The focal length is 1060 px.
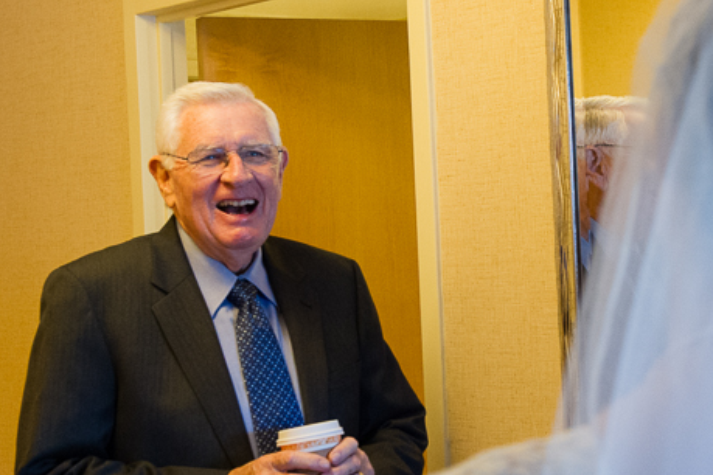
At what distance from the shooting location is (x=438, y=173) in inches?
86.6

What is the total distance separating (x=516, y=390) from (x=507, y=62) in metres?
0.64

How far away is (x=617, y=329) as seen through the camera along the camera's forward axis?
841 mm

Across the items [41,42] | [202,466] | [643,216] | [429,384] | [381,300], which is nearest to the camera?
[643,216]

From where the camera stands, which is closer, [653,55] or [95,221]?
[653,55]

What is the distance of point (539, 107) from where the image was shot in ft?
6.50

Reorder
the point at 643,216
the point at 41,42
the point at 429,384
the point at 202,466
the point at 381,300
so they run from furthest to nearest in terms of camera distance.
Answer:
the point at 41,42 > the point at 381,300 > the point at 429,384 > the point at 202,466 > the point at 643,216

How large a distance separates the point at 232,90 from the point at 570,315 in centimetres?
77

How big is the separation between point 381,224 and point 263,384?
88 cm

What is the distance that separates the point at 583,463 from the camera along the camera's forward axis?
79 cm

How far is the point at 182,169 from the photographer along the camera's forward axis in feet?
6.58

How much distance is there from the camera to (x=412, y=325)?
8.77 feet

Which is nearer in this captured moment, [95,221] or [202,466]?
[202,466]

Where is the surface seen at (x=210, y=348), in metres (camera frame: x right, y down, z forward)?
(-0.25, 0.19, 1.90)

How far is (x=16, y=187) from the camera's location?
3.37 meters

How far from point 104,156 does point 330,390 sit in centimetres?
132

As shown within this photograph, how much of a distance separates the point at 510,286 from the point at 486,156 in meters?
0.26

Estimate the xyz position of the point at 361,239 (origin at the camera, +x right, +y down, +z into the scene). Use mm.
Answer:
(15, 5, 2734)

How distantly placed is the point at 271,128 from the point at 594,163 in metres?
0.63

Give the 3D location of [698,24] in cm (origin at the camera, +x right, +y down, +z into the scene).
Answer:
(26, -16, 79)

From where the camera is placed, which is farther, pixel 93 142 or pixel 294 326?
pixel 93 142

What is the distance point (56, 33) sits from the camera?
320cm

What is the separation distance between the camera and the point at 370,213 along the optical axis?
2731mm
